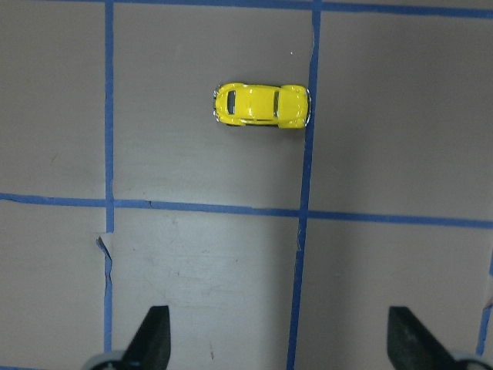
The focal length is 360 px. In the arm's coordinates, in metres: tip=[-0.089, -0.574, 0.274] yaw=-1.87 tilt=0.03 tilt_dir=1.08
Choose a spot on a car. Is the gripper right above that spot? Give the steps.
Car: pixel (242, 104)
Spot straight below the gripper: (265, 210)
Error right in the image ≈ -0.025 m
Error up in the image ≈ 0.124 m
Image right, in the arm's axes = (cos(yaw), sin(yaw)) = (cos(-1.87), sin(-1.87)) = (-0.295, -0.956)
Image up, in the arm's axes = (-sin(yaw), cos(yaw)) = (0.956, -0.295)
Move = error right × image right + error up × image up = -0.025 × (-0.295, -0.956) + 0.124 × (0.956, -0.295) = (0.126, -0.013) m
Goal = tip + move = (-0.089, -0.574) + (0.126, -0.013) = (0.037, -0.587) m
Length of the move = √(0.126² + (-0.013)²) = 0.127 m
Lined up (within 0.02 m)? 0.127 ≥ 0.02, so no
